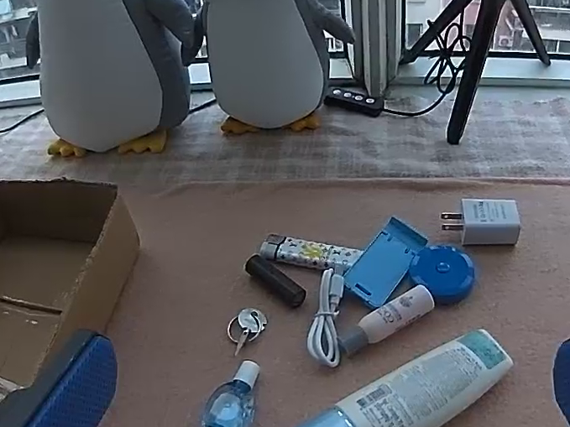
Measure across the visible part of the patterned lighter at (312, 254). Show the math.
Real size ~ 7.6 cm
Opposite edges: (260, 246), (354, 262)
Size in the image = sqrt((354 - 260)**2 + (262 - 246)**2) = 95 px
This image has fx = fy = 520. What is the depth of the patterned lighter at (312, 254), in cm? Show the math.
Depth = focal length * real size / size in the image = 520 * 7.6 / 95 = 41.6 cm
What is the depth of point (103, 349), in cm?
10.0
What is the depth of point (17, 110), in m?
0.641
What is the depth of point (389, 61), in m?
0.582
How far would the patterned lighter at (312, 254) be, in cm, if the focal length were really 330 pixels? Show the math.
Depth = focal length * real size / size in the image = 330 * 7.6 / 95 = 26.4 cm
